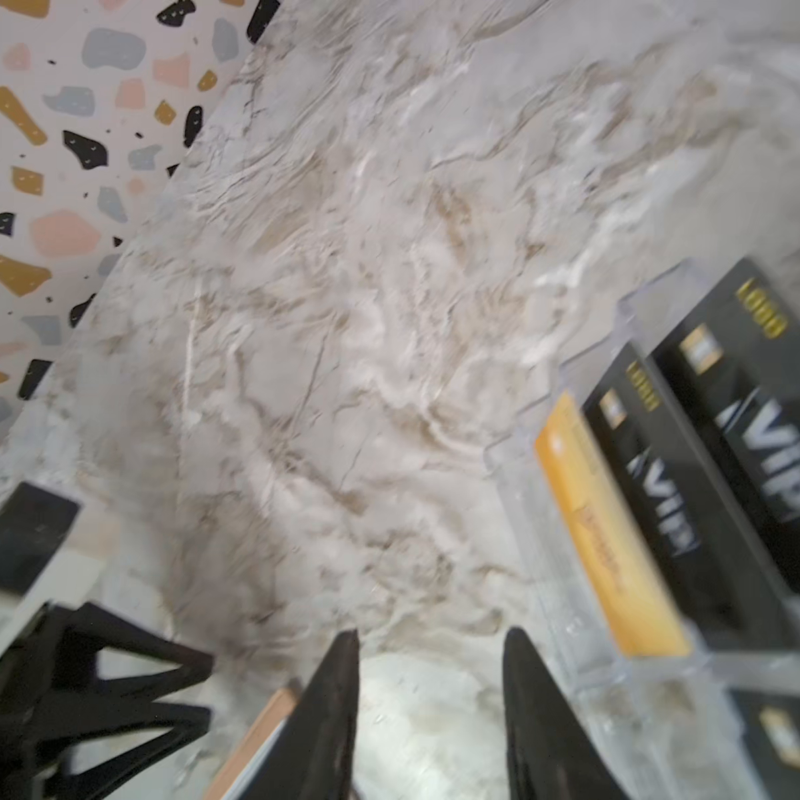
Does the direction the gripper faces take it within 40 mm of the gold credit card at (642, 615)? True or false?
false

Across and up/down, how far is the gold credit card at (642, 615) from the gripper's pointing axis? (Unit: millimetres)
right by 71, then down by 42

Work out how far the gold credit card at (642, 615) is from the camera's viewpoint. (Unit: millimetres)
152

